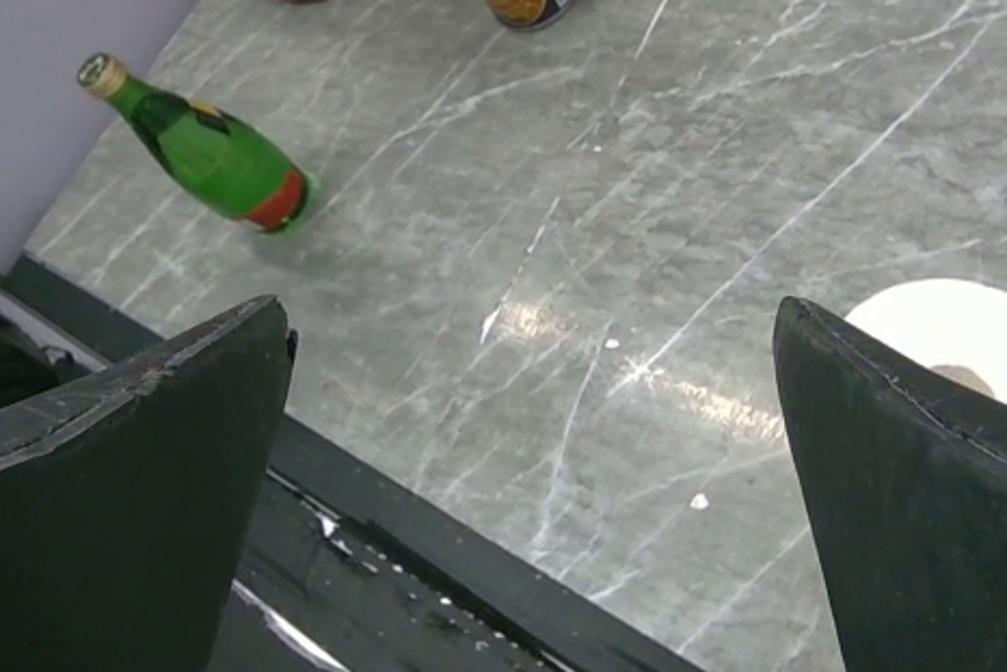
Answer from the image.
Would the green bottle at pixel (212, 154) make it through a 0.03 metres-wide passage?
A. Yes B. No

B. No

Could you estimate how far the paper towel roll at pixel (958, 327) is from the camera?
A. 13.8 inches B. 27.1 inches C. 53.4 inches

A. 13.8 inches

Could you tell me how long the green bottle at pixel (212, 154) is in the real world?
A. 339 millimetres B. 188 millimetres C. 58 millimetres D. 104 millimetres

B. 188 millimetres

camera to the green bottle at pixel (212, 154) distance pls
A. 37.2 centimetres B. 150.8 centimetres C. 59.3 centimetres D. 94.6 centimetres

C. 59.3 centimetres

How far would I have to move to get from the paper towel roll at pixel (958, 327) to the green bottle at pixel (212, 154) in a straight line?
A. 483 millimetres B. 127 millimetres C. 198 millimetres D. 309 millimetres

A. 483 millimetres

